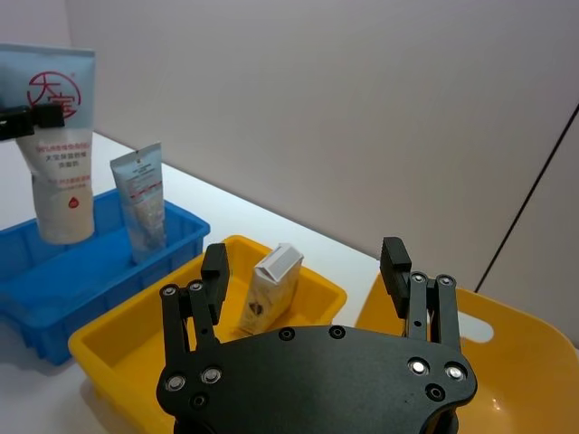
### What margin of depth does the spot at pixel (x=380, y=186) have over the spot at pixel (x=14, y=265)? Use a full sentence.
The extra depth of the spot at pixel (x=380, y=186) over the spot at pixel (x=14, y=265) is 12.2 cm.

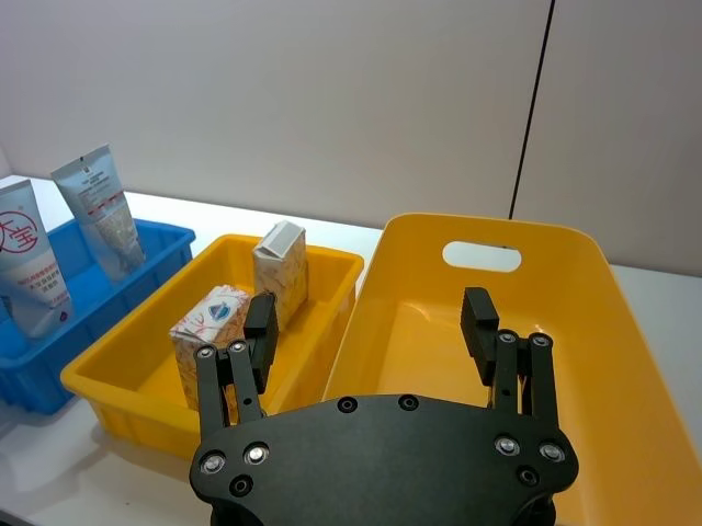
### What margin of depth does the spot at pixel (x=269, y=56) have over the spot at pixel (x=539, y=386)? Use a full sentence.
The extra depth of the spot at pixel (x=269, y=56) over the spot at pixel (x=539, y=386) is 45.2 cm.

